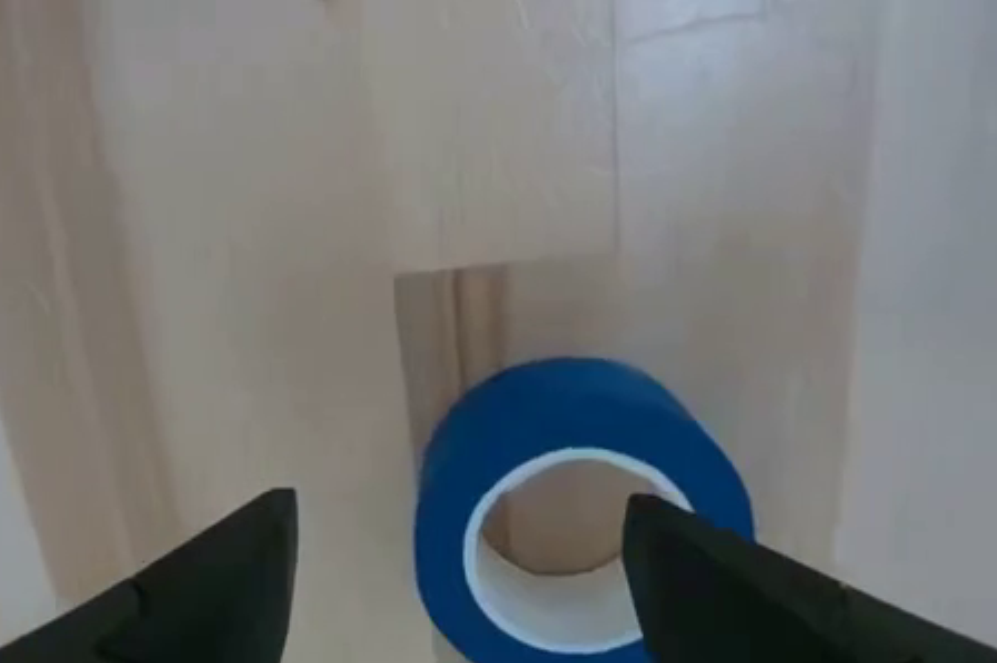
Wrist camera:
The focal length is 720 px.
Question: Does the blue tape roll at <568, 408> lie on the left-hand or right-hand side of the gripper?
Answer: The answer is right.

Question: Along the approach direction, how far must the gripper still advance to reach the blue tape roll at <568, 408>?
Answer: The blue tape roll at <568, 408> is 1.9 centimetres ahead.

